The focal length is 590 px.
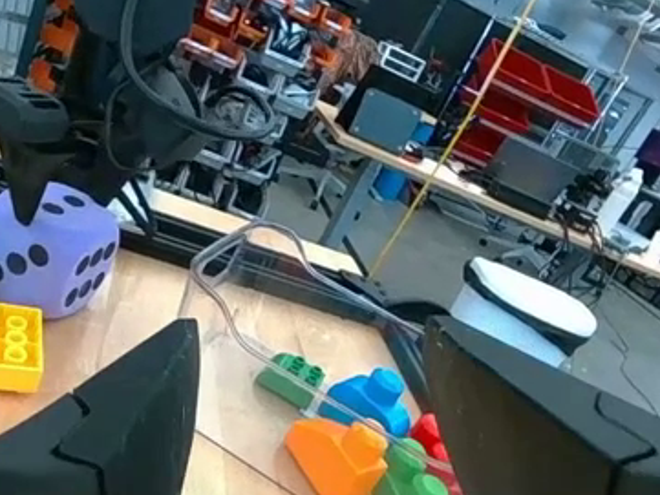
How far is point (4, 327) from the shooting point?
36.7 cm

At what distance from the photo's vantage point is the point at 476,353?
8.9 centimetres

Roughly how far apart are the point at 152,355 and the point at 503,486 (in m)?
0.051

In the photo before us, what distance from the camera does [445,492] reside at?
0.409 meters

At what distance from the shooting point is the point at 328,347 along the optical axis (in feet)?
1.937

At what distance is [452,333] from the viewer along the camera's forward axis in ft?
0.323

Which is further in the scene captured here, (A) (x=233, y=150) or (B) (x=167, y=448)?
(A) (x=233, y=150)

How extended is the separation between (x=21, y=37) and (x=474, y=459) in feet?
9.101

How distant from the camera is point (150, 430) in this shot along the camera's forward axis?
0.071m

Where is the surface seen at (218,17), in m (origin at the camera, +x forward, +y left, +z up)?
(2.024, 0.397, 0.813)

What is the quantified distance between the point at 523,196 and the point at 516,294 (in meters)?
0.767

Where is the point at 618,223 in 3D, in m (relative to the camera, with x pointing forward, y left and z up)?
(2.932, -1.331, 0.113)

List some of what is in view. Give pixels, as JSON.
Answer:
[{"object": "clear tub", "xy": [361, 410]}]

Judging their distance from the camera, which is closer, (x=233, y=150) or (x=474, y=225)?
(x=233, y=150)

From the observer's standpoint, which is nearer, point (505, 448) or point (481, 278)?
point (505, 448)

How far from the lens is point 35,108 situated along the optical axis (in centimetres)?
32.3

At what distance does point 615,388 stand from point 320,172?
211.4cm

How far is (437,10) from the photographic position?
4.906 meters
